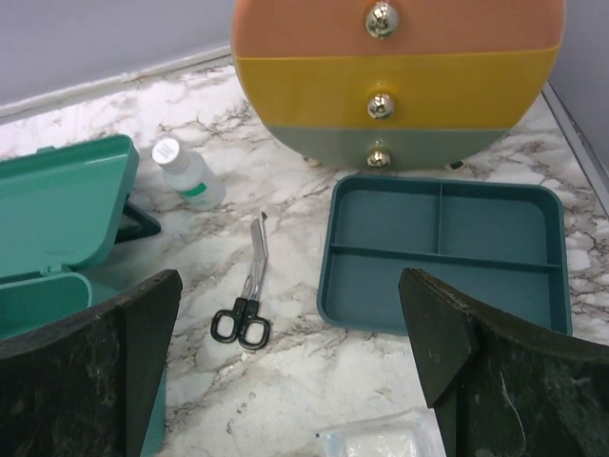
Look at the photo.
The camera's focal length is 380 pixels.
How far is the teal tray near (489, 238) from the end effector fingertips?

About 292 millimeters.

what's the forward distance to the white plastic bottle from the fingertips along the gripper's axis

About 202 millimeters.

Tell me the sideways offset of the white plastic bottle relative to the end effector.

108 millimeters left.

